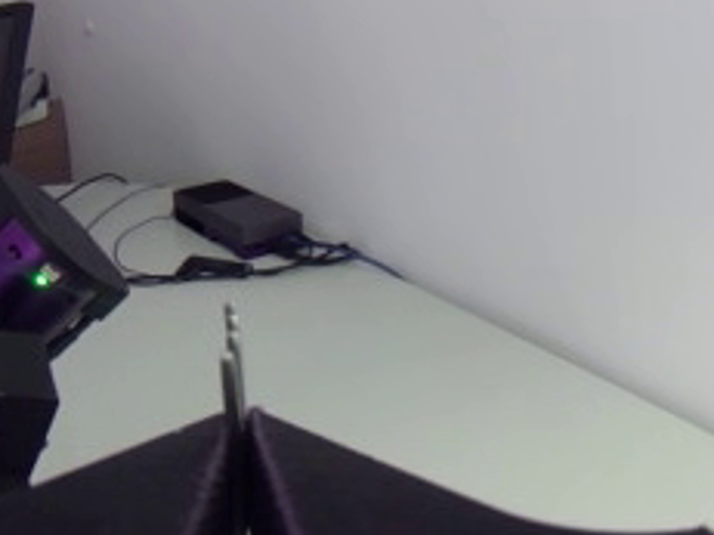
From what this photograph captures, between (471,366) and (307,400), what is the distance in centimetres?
20.1

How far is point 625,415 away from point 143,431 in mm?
514

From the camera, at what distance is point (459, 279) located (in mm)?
962

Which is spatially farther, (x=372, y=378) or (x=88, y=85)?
(x=88, y=85)

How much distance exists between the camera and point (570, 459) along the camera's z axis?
65.8 cm

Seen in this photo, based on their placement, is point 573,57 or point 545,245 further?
point 545,245

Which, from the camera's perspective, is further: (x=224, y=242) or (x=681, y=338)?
(x=224, y=242)

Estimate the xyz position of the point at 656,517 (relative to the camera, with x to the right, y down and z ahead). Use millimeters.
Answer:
(279, 226, 573)

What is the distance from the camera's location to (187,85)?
142.4 centimetres

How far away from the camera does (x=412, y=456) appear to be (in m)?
0.665

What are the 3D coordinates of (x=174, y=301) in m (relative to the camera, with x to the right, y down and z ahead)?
(-0.252, 0.048, 0.951)

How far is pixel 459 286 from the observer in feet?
3.166

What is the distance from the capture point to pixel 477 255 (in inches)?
36.40

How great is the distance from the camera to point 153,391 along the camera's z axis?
2.449 ft

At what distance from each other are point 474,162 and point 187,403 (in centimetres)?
46.3

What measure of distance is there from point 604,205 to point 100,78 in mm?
1506

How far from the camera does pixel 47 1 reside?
6.704 ft
